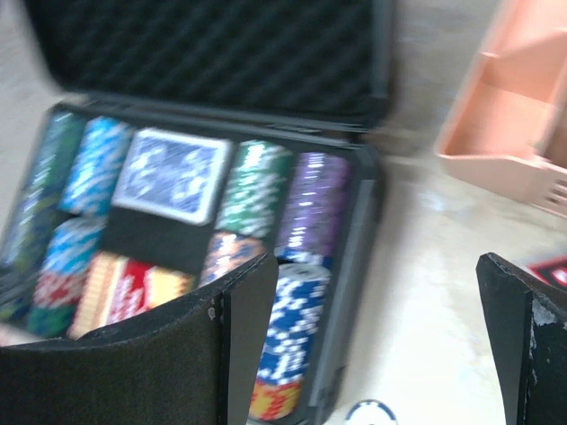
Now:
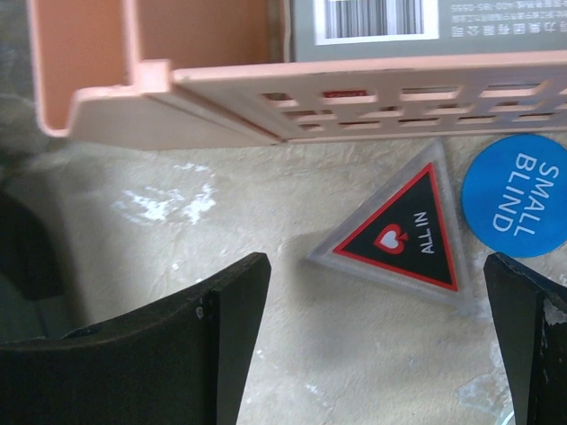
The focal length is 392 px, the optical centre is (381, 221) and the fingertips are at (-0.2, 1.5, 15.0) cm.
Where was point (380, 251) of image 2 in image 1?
[553, 279]
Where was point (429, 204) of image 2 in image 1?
out of view
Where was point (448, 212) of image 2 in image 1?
out of view
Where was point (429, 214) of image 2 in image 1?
out of view
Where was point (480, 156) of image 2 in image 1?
out of view
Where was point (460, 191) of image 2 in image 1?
out of view
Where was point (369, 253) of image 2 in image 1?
[547, 277]
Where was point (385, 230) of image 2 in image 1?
[560, 270]
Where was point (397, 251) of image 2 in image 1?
[563, 283]
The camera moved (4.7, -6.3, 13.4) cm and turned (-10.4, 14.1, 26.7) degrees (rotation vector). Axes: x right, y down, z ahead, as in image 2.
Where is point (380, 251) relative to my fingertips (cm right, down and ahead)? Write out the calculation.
In image 1: (553, 279)
Lens distortion: small
Without the rotation = (553, 279) rotated by (10.4, -14.1, -26.7) degrees = (442, 152)
Disparity in y = 152 - 251 = -99 px
Pixels from centre = 152 - 221 = -69 px
Depth = (focal length * move down - pixels from centre * move ahead) / disparity = (392 * (-6.3) - (-69) * 13.4) / (-99) = (-2469.6 - (-924.6)) / (-99) = -1545 / (-99) = 15.6 cm
Right of the camera = (x - centre x) * depth / focal length = (380 - 381) * 15.6 / 392 = 0.0 cm
Down from the camera = (y - centre y) * depth / focal length = (251 - 221) * 15.6 / 392 = 1.2 cm
From the fingertips = (right, down, depth) - fingertips = (0.0, 1.2, 15.6) - (-0.2, 1.5, 15.0) = (0.2, -0.3, 0.6) cm
Would closing now pinch that exact spot? maybe
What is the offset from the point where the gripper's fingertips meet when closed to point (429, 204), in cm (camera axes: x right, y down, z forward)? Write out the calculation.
In image 1: out of view, so can't triangulate
Estimated depth ~ 15.6 cm
Right of the camera = (x - centre x) * depth / focal length = (429 - 381) * 15.6 / 392 = 1.9 cm
Down from the camera = (y - centre y) * depth / focal length = (204 - 221) * 15.6 / 392 = -0.7 cm
From the fingertips = (right, down, depth) - fingertips = (1.9, -0.7, 15.6) - (-0.2, 1.5, 15.0) = (2.1, -2.2, 0.6) cm
Would closing now pinch that exact spot? no
